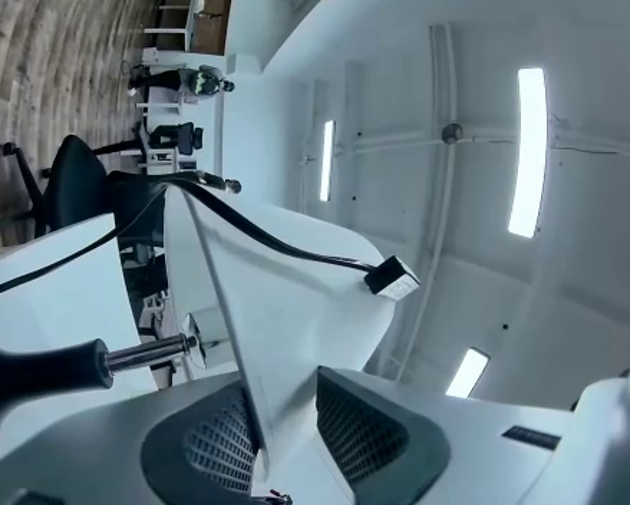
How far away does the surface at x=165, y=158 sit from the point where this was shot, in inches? 109.8 inches
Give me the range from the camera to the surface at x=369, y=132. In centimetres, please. 313.6 centimetres
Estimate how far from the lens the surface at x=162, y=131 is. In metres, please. 2.515 metres
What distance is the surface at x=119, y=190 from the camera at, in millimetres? 936 millimetres
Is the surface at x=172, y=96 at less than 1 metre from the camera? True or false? False
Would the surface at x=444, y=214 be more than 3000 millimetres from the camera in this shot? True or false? False
